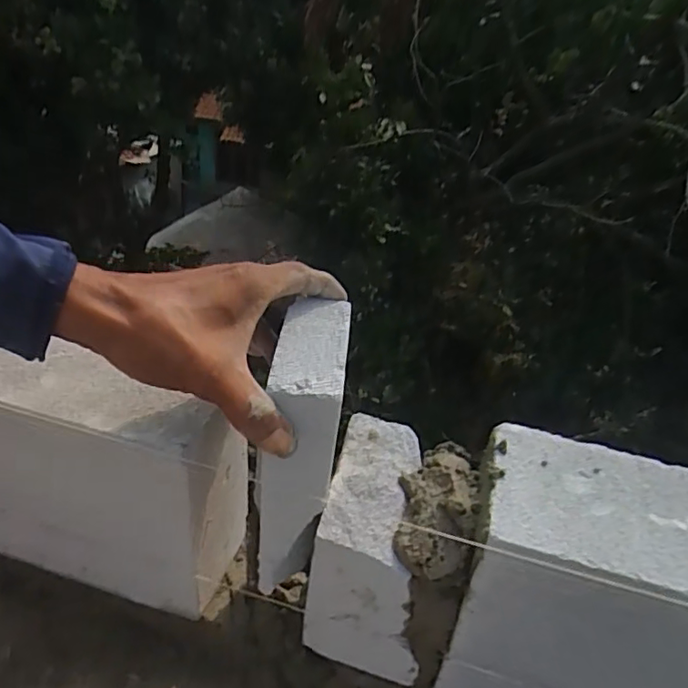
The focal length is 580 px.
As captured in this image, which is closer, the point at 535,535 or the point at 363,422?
the point at 535,535

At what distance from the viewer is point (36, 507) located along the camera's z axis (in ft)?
1.451

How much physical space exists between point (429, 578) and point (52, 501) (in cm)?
28.0

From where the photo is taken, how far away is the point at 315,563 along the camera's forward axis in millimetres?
385

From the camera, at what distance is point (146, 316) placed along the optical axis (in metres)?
0.290

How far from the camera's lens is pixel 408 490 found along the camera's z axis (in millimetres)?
398

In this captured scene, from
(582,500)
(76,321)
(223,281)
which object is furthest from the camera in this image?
(582,500)

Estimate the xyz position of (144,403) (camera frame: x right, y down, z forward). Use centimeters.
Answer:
(-13.7, 4.1, 39.2)

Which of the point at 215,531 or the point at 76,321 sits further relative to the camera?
the point at 215,531

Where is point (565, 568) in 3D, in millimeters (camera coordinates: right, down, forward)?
(121, 122, 326)

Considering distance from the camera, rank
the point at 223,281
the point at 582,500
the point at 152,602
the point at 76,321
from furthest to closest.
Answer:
the point at 152,602 → the point at 582,500 → the point at 223,281 → the point at 76,321

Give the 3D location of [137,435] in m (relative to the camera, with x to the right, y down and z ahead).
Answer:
(-0.132, 0.058, 0.367)

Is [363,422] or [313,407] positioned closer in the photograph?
[313,407]

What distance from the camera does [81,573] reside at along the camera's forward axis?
1.585 feet

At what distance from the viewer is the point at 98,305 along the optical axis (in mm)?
287

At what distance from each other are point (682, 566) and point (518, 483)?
0.092 m

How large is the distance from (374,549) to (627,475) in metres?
0.168

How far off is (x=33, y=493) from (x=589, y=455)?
39.8 cm

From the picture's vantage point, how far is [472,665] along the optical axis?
1.320 feet

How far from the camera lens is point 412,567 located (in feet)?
1.214

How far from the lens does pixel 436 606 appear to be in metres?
0.383

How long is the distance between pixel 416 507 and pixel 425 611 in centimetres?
6.8

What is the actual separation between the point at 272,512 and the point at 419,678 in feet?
0.605
